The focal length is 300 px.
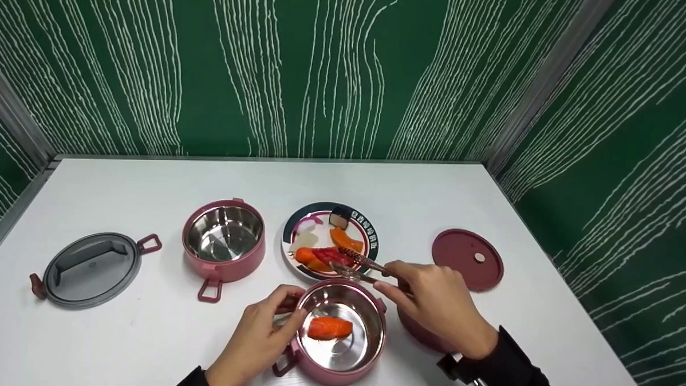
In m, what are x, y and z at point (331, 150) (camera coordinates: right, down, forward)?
(-0.032, -0.118, 0.843)

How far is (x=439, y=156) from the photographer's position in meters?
0.93

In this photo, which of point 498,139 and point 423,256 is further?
point 498,139

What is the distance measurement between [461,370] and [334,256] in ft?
0.74

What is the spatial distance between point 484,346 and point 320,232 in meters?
0.36

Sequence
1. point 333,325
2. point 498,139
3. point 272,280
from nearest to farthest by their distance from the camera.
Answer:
point 333,325
point 272,280
point 498,139

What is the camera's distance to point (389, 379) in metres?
0.47

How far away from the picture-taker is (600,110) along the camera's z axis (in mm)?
670

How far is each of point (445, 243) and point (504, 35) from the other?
0.46 m

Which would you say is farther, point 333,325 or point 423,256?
point 423,256

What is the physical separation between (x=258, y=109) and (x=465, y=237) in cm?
56.0

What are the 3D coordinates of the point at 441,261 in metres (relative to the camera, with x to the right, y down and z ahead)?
(0.207, 0.143, 0.651)

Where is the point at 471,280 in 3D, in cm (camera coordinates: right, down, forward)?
(25.8, 17.5, 62.5)

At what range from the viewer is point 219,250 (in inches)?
22.77

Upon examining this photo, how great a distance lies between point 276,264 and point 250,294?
7.4 centimetres

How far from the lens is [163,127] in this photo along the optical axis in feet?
2.31

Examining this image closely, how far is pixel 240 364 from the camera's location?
36.3cm

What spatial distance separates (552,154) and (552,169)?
37 mm

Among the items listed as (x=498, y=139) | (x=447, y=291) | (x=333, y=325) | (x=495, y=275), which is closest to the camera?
(x=447, y=291)

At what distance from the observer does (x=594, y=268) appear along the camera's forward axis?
0.67 m

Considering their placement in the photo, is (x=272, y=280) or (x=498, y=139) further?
(x=498, y=139)

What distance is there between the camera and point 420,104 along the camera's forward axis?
0.77 m

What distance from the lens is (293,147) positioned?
2.673ft
